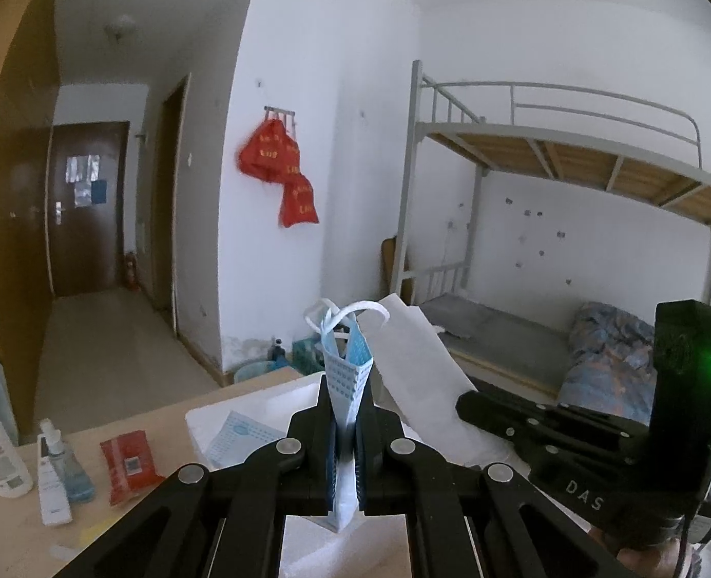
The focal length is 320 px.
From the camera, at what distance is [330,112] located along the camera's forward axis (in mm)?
1717

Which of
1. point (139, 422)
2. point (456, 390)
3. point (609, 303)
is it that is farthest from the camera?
point (609, 303)

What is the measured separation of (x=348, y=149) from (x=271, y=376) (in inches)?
66.97

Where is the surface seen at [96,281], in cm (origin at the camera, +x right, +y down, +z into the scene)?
(-300.8, -12.3, 276.6)

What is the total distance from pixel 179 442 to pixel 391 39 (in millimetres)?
2671

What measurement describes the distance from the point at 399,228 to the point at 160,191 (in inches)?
79.49

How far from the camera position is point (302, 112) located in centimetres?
157.0

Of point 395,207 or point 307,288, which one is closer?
point 307,288

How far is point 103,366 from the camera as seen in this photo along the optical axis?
1.579 metres

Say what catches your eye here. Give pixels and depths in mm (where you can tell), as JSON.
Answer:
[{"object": "red packet", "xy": [129, 466], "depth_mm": 272}, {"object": "bunk bed", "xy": [572, 160], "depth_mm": 1138}, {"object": "small tube", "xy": [52, 474]}, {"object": "table", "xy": [146, 423], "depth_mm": 398}, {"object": "white foam box", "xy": [249, 407], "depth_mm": 276}]

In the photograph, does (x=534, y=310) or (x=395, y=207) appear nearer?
(x=534, y=310)

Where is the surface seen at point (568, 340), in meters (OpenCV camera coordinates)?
(1.350, 0.306, 1.648)

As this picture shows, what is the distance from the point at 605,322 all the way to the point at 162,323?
3.208m

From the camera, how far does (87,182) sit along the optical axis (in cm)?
240.4

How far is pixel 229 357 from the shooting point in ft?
5.446

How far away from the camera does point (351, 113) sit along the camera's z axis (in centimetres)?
184.0

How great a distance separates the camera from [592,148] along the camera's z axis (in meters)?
0.852

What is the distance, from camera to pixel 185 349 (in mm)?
2001
